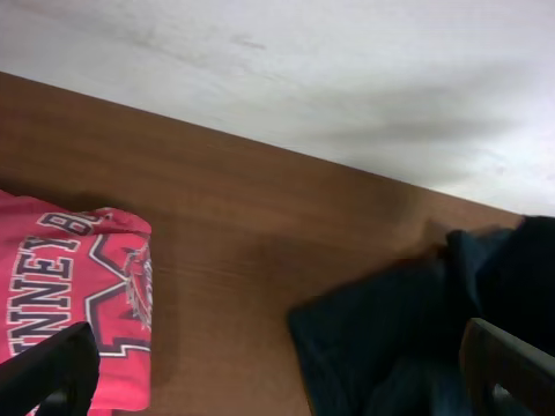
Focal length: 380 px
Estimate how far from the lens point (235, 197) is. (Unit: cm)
Estimated at 53.9 centimeters.
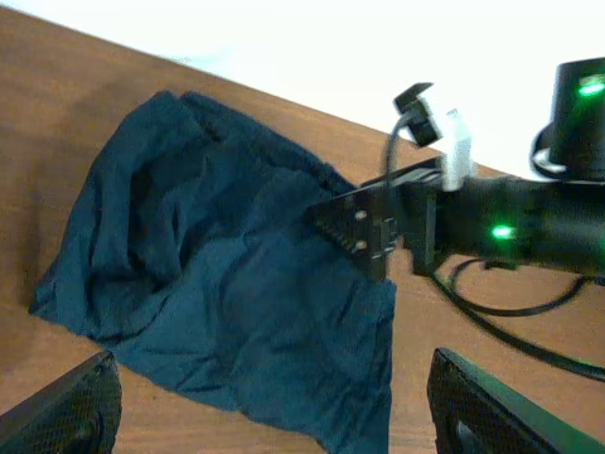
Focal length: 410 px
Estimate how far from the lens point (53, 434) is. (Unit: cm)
Estimated at 6.6 centimeters.
